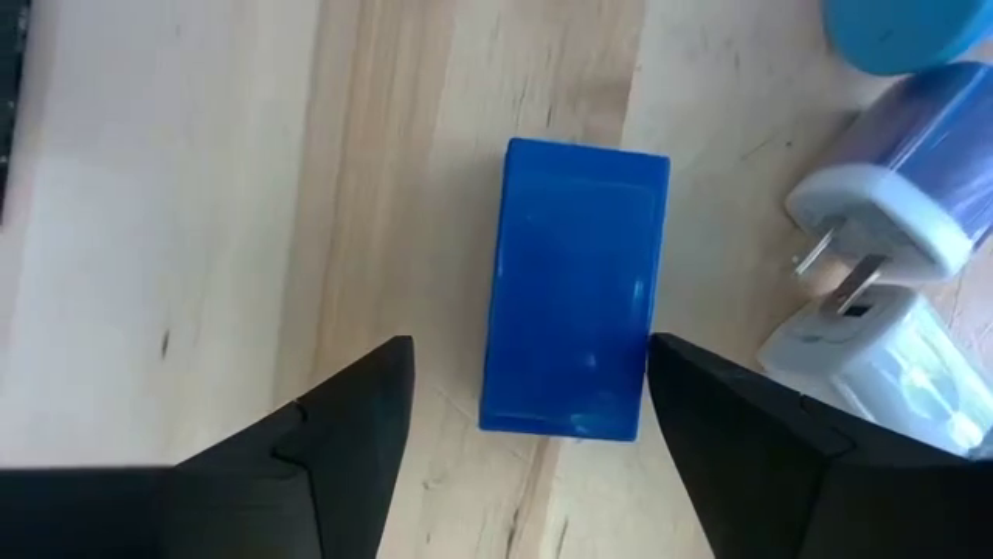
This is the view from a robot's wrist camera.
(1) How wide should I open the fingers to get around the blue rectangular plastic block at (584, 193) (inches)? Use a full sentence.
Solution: For the blue rectangular plastic block at (584, 193), the width is 1.3 in.
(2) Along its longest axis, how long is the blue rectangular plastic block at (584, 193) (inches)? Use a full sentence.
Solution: A ruler laid along the blue rectangular plastic block at (584, 193) would read about 2.3 in.
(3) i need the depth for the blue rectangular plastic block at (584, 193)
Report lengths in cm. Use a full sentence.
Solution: From the viewpoint of this photo, the blue rectangular plastic block at (584, 193) is 10.2 cm away.
